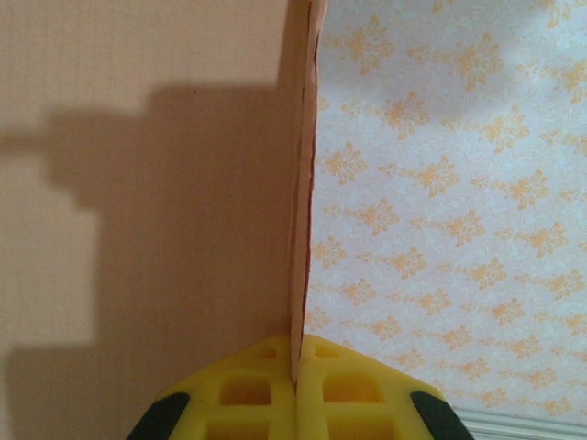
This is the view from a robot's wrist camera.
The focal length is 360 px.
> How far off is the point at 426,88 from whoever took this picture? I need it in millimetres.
About 417 millimetres.
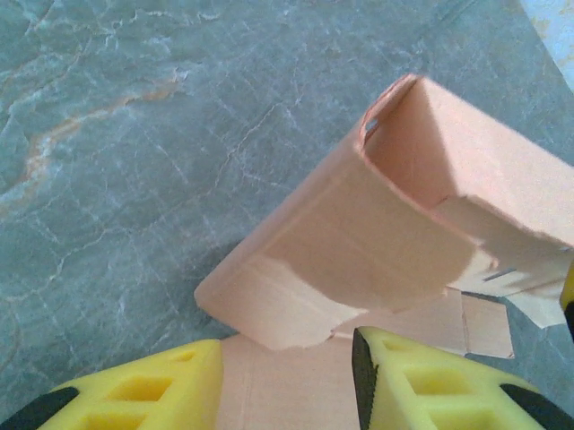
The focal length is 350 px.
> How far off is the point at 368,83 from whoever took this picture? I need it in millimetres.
About 257 millimetres.
